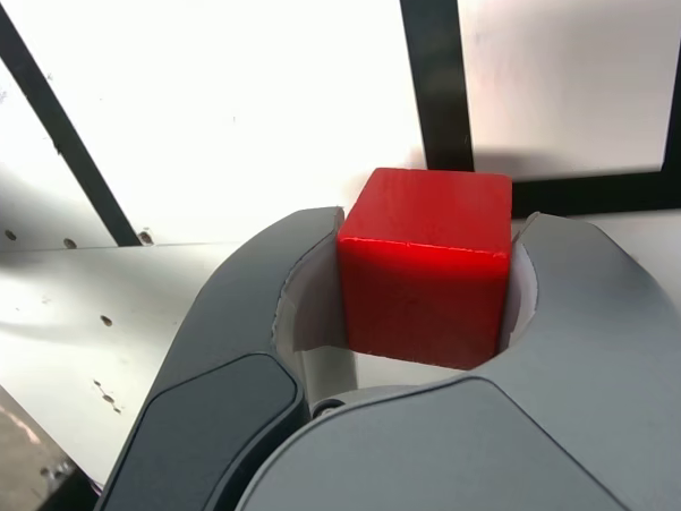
the spot at pixel (672, 168) distance from the spot at pixel (79, 37) (centimeters): 23.7
camera-to-spot at pixel (440, 120) distance (centimeters): 16.2
measured depth of the spot at pixel (672, 168) (centimeters): 14.7
straight-line distance the spot at pixel (582, 57) to the spot at pixel (491, 167) (centimeters): 4.6
the spot at pixel (491, 167) distance from lens (centimeters): 16.6
